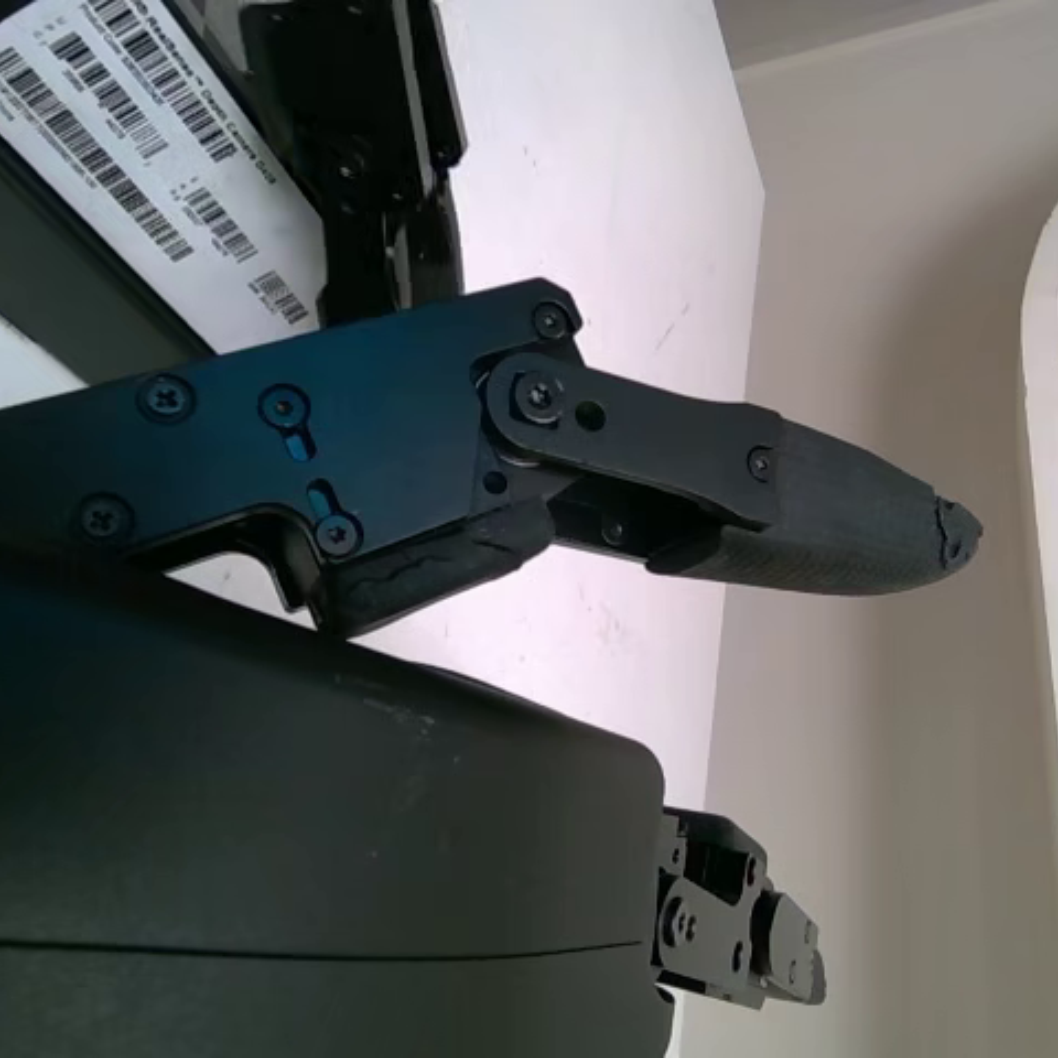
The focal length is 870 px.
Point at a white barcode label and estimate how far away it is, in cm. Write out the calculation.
Pixel: (111, 100)
Endpoints: (90, 227), (230, 93)
Size in pixels = √((230 − 90)² + (227 − 93)²) = 194 px
Physical size ≈ 3.7 cm
Distance = focal length × physical size / size in pixels = 870 × 3.7 / 194 = 16.6 cm
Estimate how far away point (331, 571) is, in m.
0.081
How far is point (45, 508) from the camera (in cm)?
6.9
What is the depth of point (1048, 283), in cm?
64.9
